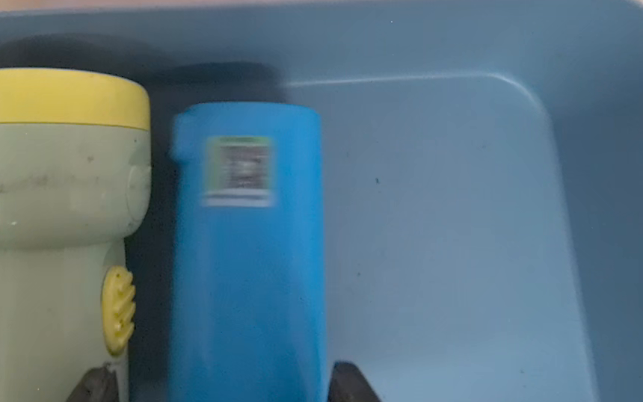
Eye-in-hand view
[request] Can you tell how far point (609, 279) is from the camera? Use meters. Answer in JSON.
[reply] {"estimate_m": 0.159}
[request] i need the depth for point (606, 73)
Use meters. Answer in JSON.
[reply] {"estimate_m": 0.148}
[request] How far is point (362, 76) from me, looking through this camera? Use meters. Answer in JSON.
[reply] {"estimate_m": 0.143}
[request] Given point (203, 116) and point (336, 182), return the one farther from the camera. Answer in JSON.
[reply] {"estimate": "point (336, 182)"}
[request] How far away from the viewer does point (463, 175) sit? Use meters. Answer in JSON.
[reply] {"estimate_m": 0.154}
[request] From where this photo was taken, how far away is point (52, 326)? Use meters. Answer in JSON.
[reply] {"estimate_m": 0.090}
